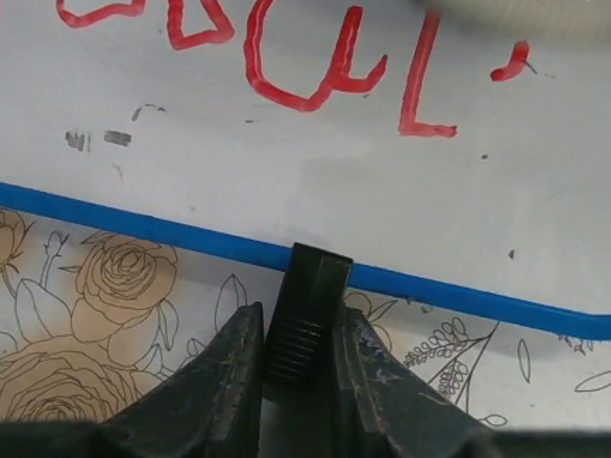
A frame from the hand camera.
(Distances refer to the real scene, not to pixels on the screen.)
<question>Calculate the distance from the spot at column 243, row 357 to the spot at column 440, row 374.</question>
<answer>62 mm.</answer>
<question>From this vantage point, how far off is the spot at column 154, row 161?</question>
<answer>137 mm.</answer>
<question>If you measured from the camera, would the spot at column 606, row 3 or the spot at column 558, row 295 be closer?</question>
<answer>The spot at column 606, row 3.</answer>
